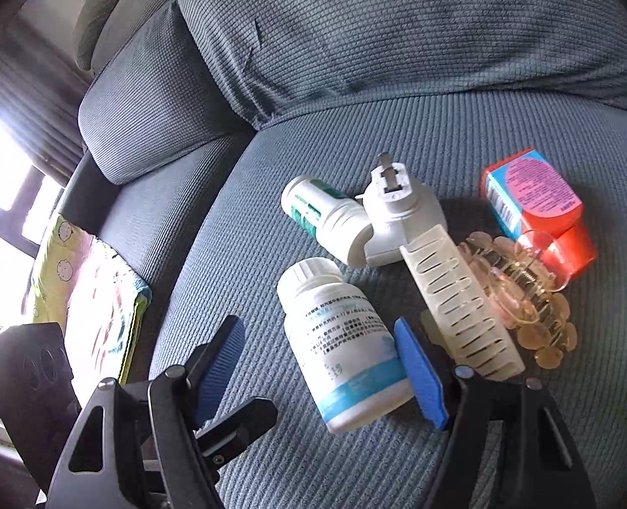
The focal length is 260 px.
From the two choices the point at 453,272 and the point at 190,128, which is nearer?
the point at 453,272

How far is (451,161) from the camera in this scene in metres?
0.178

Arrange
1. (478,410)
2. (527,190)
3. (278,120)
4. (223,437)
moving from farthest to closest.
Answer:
1. (278,120)
2. (527,190)
3. (223,437)
4. (478,410)

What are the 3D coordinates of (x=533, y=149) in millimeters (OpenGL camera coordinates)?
(137, 66, -108)

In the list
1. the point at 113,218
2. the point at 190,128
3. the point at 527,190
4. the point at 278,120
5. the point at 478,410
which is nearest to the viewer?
the point at 478,410

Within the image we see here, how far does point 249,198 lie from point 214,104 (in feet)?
0.718

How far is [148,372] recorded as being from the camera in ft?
0.928

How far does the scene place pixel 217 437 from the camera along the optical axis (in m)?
0.083

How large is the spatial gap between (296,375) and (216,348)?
0.096 m

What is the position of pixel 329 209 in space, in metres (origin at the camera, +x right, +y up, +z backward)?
(0.010, 0.029, -0.165)

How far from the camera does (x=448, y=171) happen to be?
176mm

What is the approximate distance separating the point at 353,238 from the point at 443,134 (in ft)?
0.464

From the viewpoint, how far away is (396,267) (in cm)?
16.4

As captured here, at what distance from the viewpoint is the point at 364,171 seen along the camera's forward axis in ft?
0.715

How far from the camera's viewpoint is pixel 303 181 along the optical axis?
7.52 inches

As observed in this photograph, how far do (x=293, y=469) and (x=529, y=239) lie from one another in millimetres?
201

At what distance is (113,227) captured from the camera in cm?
54.8

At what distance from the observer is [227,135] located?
413 mm

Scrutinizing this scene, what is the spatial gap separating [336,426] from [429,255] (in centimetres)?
8.9

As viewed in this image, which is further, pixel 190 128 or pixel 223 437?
pixel 190 128

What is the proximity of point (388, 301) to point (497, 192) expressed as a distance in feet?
0.314

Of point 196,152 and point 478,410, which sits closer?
point 478,410

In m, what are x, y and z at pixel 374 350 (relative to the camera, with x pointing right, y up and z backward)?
(0.025, -0.041, -0.103)
